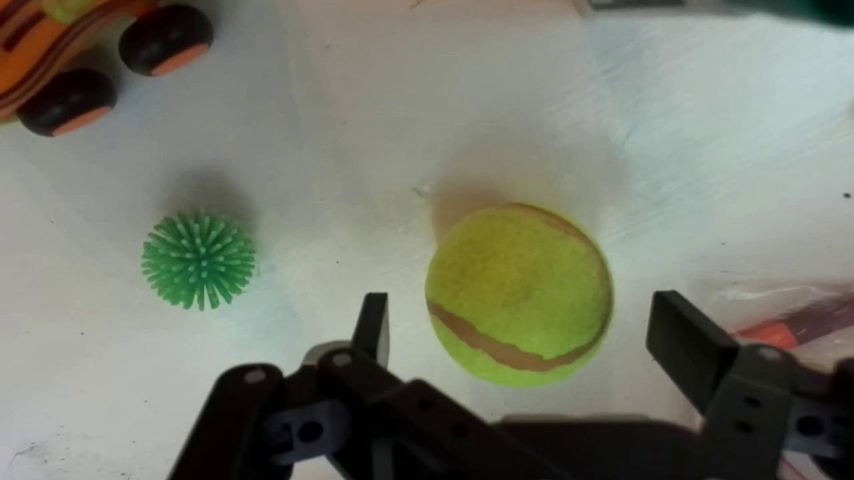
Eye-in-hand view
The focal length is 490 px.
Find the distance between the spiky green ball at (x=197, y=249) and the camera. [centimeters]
17.5 cm

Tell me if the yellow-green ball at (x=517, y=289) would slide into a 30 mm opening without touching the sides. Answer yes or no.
no

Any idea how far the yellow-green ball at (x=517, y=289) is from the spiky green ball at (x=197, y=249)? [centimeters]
11.5 cm

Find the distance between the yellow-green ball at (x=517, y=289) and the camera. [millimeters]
138 mm

